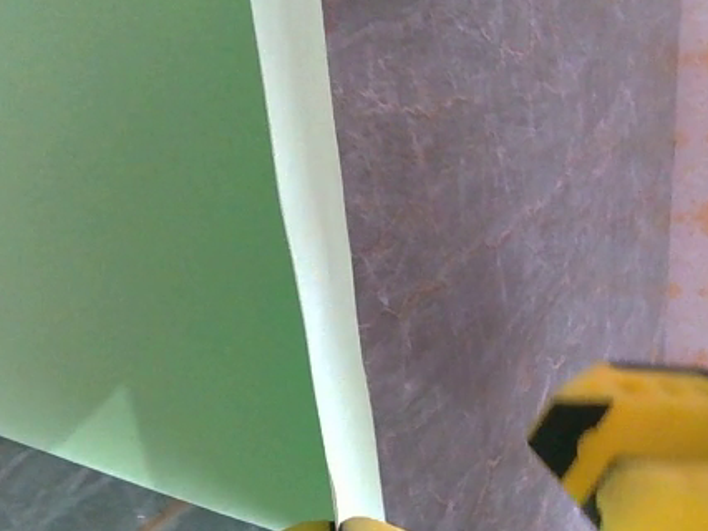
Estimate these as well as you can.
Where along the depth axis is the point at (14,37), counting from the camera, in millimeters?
Roughly 78 mm from the viewpoint.
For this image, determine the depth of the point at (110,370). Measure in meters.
It's roughly 0.087 m from the lens.
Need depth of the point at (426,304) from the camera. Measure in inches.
The camera is 8.3 in from the point at (426,304).
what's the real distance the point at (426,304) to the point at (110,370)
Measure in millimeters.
Straight line: 135 mm.
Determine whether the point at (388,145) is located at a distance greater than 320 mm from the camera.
nope
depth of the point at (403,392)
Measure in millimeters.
It's 200 mm away.
